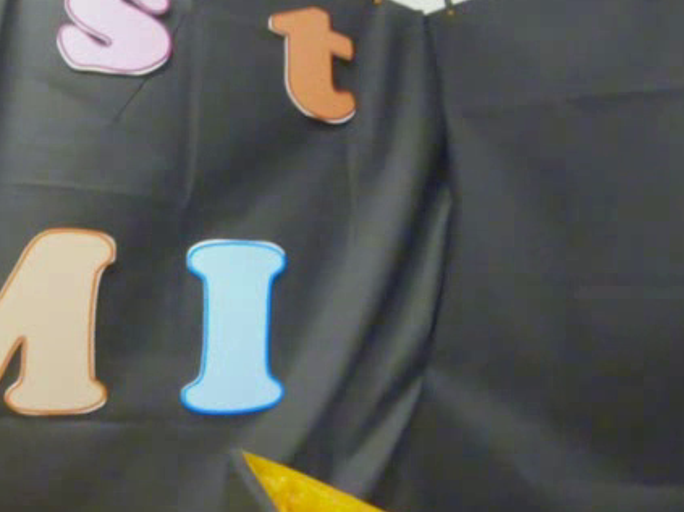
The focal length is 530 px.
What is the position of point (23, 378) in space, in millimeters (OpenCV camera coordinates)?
(-423, 202, 614)

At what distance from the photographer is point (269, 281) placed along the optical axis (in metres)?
0.892

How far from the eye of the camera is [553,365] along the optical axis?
0.948 m

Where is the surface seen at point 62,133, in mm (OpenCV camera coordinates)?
(-410, -221, 701)

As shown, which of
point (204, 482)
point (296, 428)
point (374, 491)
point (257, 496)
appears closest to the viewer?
point (257, 496)

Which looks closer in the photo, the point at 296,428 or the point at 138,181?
the point at 138,181

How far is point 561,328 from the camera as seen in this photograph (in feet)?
3.170

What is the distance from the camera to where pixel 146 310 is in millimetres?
751

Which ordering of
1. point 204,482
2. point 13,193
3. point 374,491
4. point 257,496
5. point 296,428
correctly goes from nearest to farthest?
1. point 257,496
2. point 13,193
3. point 204,482
4. point 296,428
5. point 374,491

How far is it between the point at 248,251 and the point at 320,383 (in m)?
0.297

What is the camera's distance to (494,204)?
1.158 m

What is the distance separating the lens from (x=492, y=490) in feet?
2.978

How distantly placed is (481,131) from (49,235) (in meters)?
1.002

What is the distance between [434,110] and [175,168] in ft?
2.394

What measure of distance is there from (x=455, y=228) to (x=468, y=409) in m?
0.443

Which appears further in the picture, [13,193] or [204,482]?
[204,482]

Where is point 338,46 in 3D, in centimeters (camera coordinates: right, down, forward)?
(3.0, -54.2, 114.7)

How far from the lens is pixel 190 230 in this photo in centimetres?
81.8

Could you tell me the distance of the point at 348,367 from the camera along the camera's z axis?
96.1 cm

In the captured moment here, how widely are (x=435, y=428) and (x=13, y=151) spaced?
0.976 metres

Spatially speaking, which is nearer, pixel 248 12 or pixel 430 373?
pixel 248 12

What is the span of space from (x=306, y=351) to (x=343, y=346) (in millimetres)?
75

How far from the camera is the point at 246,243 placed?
2.882 ft
